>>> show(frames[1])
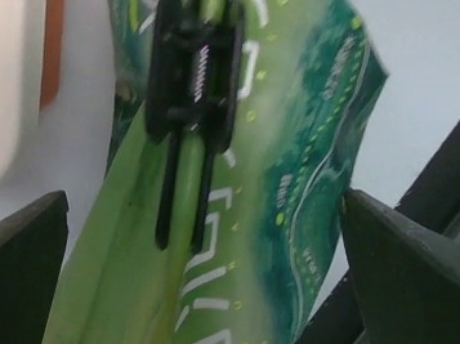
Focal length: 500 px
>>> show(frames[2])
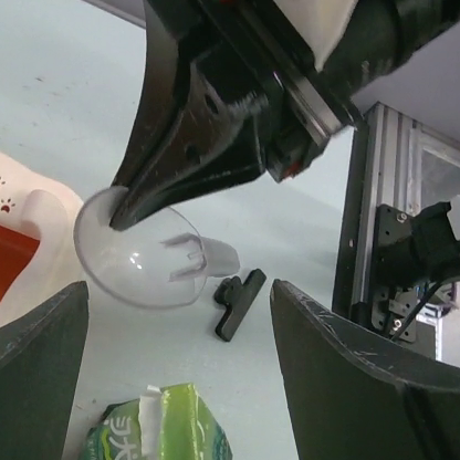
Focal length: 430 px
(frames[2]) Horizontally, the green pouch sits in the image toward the left.
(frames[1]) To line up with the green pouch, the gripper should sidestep left.
